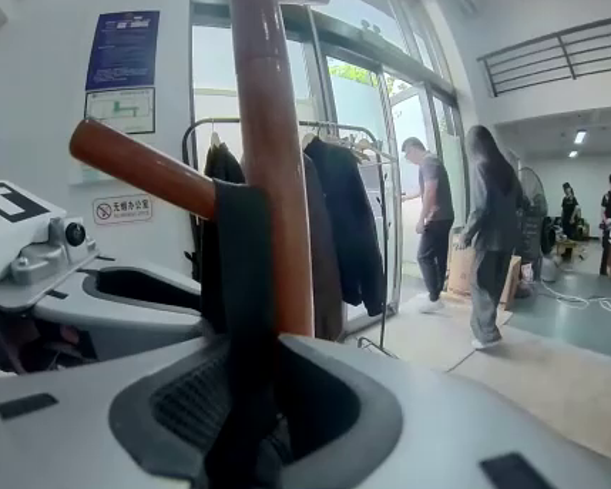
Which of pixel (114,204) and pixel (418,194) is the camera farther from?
Pixel (418,194).
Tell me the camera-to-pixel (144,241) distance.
0.693 m.
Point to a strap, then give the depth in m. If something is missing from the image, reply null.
(235,284), 0.094 m
